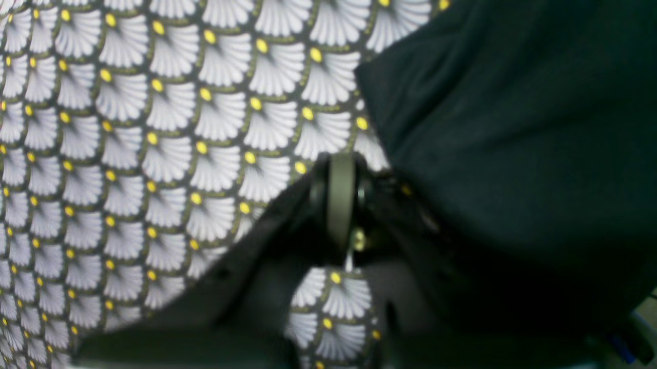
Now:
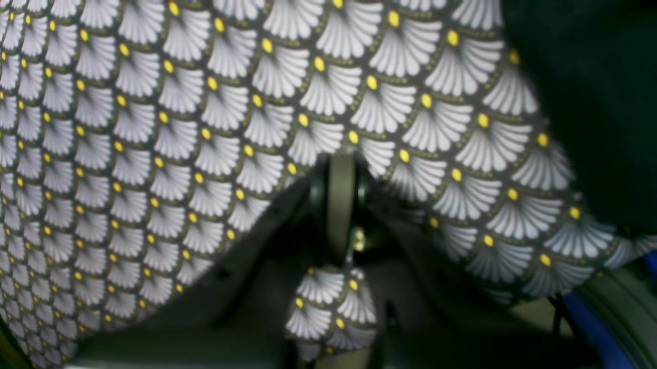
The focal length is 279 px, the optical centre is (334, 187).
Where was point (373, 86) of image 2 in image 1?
hidden
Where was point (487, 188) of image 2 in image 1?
hidden
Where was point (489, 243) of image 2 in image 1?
hidden
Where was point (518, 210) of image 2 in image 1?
hidden
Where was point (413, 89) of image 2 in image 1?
hidden
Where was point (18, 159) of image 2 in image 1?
out of view
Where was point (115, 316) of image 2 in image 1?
out of view
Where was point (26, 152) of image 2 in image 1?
out of view
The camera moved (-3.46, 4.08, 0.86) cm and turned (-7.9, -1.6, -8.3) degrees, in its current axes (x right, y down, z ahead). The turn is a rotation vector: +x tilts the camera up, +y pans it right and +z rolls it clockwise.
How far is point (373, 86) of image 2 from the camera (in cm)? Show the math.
Match in image 1: hidden, so can't triangulate
Depth ≈ 13.1 cm
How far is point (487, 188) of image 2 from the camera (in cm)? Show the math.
Match in image 1: hidden, so can't triangulate
Depth ≈ 13.3 cm
